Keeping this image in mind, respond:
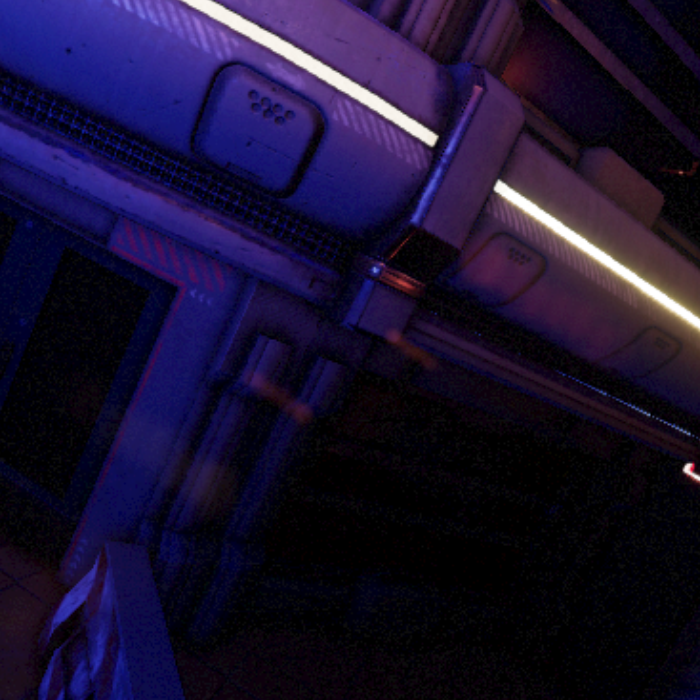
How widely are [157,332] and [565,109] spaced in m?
4.08

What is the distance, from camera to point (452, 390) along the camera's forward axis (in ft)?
19.3

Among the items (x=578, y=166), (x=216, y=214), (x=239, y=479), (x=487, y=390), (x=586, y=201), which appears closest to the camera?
(x=216, y=214)

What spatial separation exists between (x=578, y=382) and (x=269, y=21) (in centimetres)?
401

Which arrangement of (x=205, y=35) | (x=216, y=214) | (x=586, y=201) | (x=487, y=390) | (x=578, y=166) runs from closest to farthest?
(x=205, y=35) → (x=216, y=214) → (x=586, y=201) → (x=578, y=166) → (x=487, y=390)

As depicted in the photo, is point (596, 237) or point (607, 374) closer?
point (596, 237)

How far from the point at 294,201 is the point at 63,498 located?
10.6ft

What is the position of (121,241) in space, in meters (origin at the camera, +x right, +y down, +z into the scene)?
(-1.78, -0.84, 4.80)

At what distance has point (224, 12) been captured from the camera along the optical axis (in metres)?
3.31

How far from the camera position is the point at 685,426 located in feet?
21.7

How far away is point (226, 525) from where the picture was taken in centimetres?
499

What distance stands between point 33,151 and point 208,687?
12.9 ft

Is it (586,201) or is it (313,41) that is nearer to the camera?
(313,41)

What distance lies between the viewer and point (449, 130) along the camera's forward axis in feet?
12.1

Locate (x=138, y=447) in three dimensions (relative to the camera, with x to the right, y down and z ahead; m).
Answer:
(-1.65, 0.77, 4.76)

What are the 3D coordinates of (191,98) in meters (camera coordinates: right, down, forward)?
(-0.86, -1.36, 3.38)

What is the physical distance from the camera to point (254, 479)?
4.91 metres

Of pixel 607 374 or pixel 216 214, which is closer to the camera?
pixel 216 214

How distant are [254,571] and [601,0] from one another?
5739 mm

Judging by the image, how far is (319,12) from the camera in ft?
11.2

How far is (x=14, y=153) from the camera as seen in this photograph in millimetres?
3675

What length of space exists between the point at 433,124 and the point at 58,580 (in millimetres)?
4527

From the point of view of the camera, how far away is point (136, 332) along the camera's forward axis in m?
4.86
